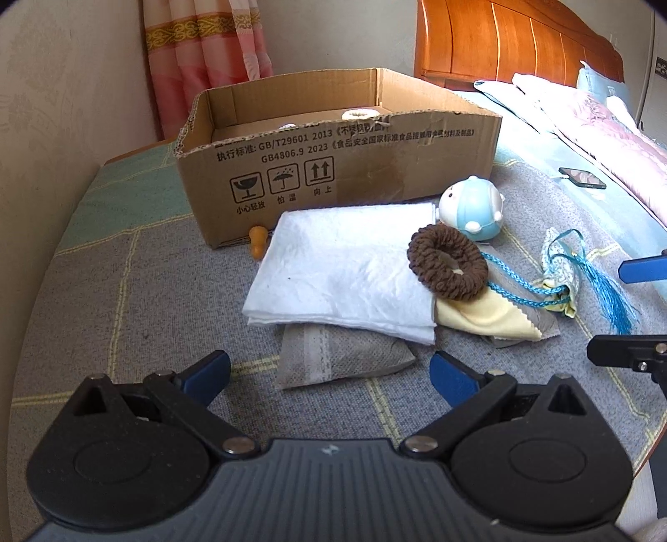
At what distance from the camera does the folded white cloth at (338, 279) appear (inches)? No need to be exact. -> 6 in
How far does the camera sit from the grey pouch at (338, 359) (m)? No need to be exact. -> 0.14 m
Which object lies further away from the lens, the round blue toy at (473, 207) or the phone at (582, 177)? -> the phone
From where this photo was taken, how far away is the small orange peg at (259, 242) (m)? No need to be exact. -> 0.20 m
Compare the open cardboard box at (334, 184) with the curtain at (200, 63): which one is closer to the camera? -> the open cardboard box
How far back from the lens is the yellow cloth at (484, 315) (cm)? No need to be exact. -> 15 cm
